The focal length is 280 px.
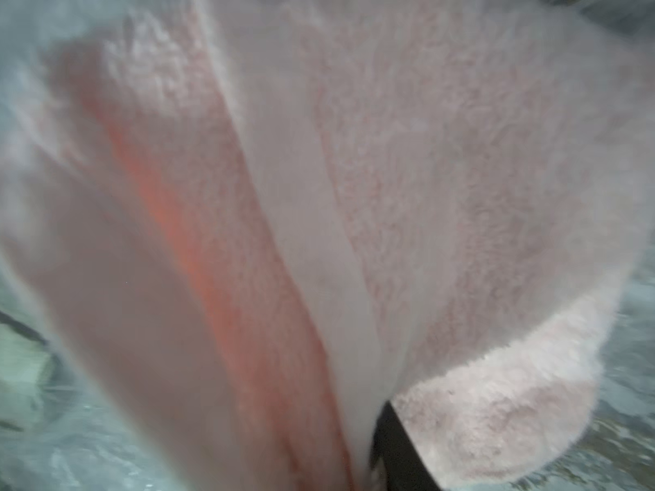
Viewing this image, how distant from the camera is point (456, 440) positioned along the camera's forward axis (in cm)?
14.4

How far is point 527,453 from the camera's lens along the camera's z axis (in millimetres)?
148

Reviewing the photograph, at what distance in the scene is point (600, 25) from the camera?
0.091m

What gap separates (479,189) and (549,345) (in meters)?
0.083

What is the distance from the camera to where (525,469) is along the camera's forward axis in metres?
0.154

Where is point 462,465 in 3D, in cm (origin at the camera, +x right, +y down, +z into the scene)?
(7.5, 11.3, 15.0)

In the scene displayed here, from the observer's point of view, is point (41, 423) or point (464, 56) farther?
point (41, 423)

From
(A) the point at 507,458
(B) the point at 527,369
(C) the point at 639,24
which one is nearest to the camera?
(C) the point at 639,24

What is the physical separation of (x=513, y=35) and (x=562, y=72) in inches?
0.82

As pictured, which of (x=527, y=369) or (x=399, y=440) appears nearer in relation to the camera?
(x=399, y=440)

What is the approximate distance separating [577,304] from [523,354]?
32 millimetres

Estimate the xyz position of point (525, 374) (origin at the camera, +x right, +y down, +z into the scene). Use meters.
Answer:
(0.095, 0.057, 0.129)

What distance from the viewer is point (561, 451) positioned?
0.497 feet

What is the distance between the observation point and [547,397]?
0.439 feet

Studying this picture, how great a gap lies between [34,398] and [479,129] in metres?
0.410

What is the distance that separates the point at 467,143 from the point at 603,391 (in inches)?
5.76

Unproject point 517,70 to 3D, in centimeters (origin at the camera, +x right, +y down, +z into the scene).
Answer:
(6.6, -5.6, 9.3)

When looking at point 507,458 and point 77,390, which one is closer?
point 507,458

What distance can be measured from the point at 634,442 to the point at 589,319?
0.081m

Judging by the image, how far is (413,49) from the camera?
0.303ft

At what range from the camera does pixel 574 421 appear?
14.2cm

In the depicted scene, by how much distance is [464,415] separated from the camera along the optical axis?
13.9 centimetres

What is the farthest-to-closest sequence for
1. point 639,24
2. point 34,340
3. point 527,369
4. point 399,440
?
point 34,340 → point 527,369 → point 639,24 → point 399,440
